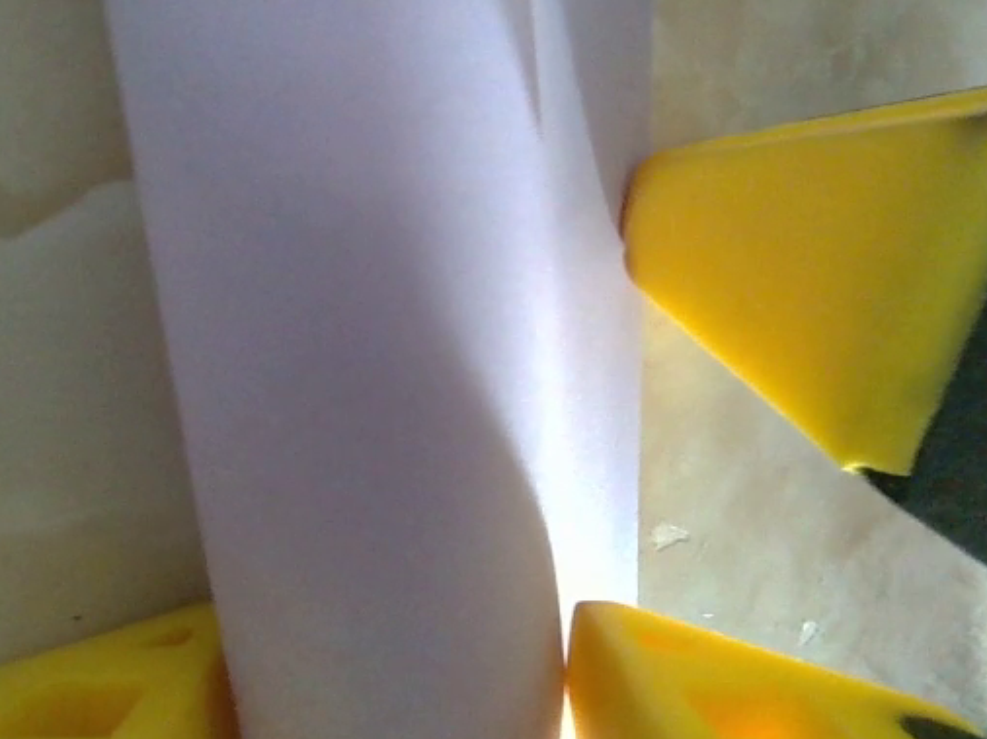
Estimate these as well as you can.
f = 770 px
The TCP, moving up or down in the tool frame to center on the paper at (387,82), needs to go 65 mm up.
